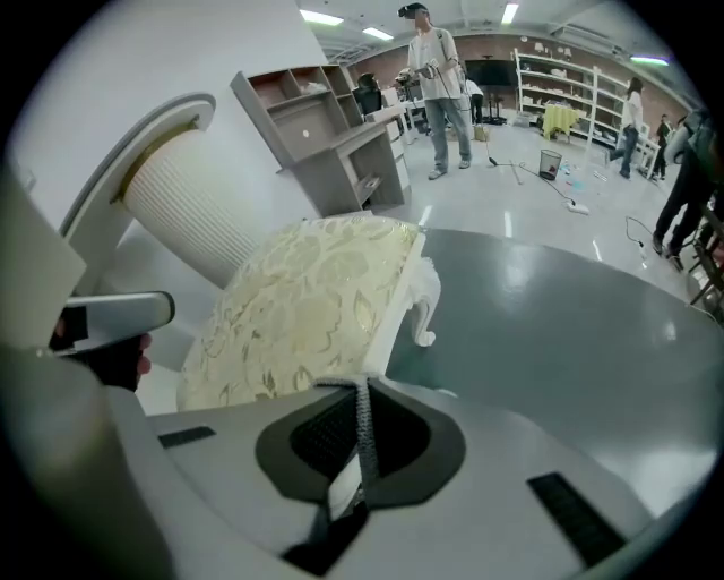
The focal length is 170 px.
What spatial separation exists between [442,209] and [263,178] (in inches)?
50.56

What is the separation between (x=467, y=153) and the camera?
1.376m

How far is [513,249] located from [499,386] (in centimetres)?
50.0

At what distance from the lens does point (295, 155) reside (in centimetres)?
77.5

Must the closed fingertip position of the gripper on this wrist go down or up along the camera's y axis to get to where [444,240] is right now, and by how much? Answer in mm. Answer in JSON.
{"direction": "up", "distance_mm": 275}

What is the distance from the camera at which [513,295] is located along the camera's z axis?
17.63 inches

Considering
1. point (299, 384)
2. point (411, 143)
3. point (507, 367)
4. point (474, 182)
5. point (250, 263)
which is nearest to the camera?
point (299, 384)

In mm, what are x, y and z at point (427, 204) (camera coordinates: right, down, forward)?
(542, -761, 1312)

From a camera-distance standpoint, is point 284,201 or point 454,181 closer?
point 284,201

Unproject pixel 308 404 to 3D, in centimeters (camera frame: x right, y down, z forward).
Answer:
(-2.6, 5.3, 7.1)

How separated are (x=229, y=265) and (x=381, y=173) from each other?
1.333 meters

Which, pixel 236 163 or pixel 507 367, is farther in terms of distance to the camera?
pixel 236 163

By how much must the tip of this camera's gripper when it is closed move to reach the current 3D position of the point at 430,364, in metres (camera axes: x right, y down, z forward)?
(0.194, 0.143, 0.333)

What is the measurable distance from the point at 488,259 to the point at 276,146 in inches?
46.31

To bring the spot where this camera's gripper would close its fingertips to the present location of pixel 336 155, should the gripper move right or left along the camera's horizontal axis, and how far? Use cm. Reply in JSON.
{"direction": "left", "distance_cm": 12.2}

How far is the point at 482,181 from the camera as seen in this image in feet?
4.135

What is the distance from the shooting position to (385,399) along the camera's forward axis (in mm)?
84

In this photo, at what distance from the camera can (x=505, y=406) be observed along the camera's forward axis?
12.25 inches

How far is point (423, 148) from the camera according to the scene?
2.078m

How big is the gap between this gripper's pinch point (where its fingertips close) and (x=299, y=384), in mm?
46

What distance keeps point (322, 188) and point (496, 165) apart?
6.313 feet

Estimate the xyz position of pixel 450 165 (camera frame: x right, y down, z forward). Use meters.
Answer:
(0.999, -1.463, 1.564)

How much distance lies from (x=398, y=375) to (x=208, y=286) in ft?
3.081

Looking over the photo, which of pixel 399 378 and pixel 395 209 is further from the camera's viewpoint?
pixel 395 209

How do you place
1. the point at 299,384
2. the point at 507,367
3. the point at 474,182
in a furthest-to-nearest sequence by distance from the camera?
the point at 474,182 > the point at 507,367 > the point at 299,384

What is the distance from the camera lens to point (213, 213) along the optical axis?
1.019ft

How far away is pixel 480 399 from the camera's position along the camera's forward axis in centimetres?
34.6
